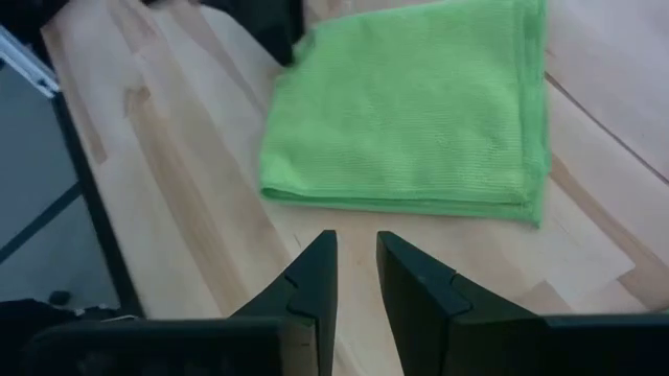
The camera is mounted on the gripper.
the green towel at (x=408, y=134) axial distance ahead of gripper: 0.159 meters
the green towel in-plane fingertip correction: right: 0.047 meters; up: 0.003 meters
